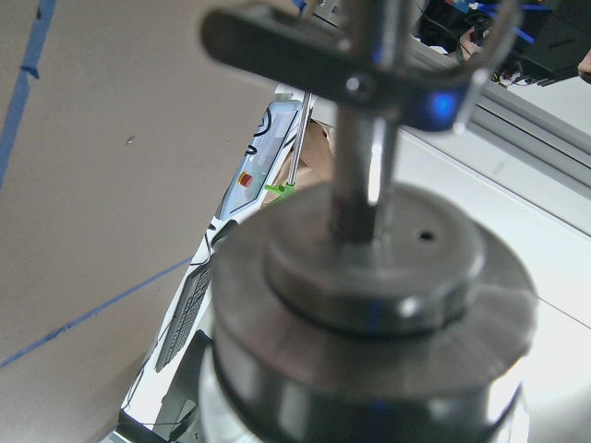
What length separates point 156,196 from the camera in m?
0.460

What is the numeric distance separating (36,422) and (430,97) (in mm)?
594

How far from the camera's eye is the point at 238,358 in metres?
0.106

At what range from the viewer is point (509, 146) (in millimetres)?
531

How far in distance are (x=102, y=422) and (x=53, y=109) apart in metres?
0.684

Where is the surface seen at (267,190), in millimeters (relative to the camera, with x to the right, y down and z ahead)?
(-84, -85, 1228)

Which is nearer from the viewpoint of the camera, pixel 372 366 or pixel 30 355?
pixel 372 366

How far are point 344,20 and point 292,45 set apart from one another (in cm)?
1.2

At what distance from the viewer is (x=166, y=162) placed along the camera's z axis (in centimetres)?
43.8

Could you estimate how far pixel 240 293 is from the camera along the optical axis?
0.379ft

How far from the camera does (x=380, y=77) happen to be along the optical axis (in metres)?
0.094

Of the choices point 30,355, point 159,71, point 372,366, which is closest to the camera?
point 372,366

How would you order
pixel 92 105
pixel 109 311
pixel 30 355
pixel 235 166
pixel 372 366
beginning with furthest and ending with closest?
1. pixel 235 166
2. pixel 109 311
3. pixel 30 355
4. pixel 92 105
5. pixel 372 366

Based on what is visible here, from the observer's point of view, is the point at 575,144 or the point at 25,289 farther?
the point at 575,144

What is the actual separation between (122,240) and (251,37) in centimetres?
39.6

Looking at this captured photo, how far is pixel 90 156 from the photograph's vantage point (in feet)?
1.063

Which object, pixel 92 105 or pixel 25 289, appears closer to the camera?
pixel 92 105

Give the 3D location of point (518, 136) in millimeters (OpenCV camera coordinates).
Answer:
(272, -103, 524)

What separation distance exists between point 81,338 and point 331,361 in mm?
476

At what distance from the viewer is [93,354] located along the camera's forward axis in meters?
0.548

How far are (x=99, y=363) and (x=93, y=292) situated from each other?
0.606 feet

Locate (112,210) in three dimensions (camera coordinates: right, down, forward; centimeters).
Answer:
(-17.1, -0.9, 39.6)

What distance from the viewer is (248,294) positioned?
11.5 cm
